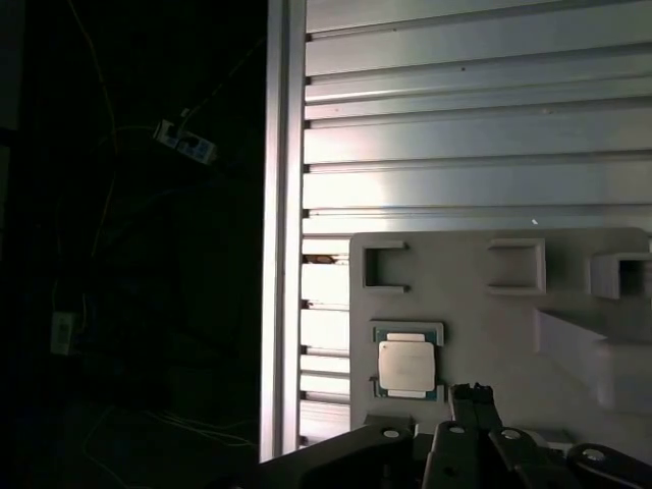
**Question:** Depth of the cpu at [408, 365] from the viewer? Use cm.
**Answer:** Around 30.6 centimeters.

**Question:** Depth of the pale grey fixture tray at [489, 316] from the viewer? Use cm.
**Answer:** Around 30.2 centimeters.

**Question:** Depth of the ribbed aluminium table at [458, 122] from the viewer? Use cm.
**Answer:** Around 32.0 centimeters.

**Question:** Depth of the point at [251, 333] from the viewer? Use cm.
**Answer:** Around 117.6 centimeters.

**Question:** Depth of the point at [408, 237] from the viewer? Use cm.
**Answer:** Around 32.1 centimeters.

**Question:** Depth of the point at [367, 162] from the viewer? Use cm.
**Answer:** Around 33.7 centimeters.

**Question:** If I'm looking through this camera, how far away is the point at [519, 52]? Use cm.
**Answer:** Around 31.0 centimeters.

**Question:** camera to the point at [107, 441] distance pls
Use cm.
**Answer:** Around 128.4 centimeters.

